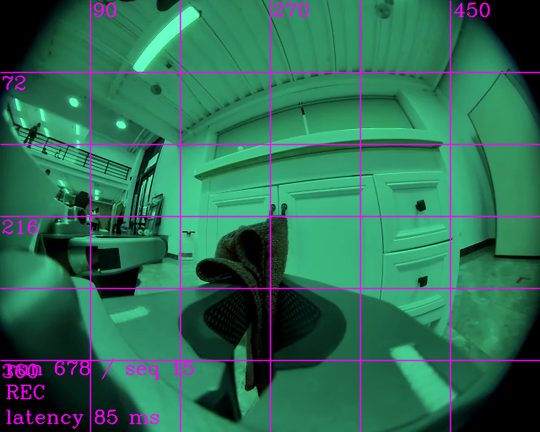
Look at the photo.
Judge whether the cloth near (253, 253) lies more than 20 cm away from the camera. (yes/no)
No.
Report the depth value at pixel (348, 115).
146.7 cm.
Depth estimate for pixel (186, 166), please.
234.8 cm.
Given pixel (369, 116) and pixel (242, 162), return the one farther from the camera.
Pixel (369, 116).
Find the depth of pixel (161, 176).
277.5 cm.
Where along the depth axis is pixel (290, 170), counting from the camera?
39.9 cm.
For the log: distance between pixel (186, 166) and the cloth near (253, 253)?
303.3 cm.
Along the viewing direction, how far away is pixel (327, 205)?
34.8 cm.
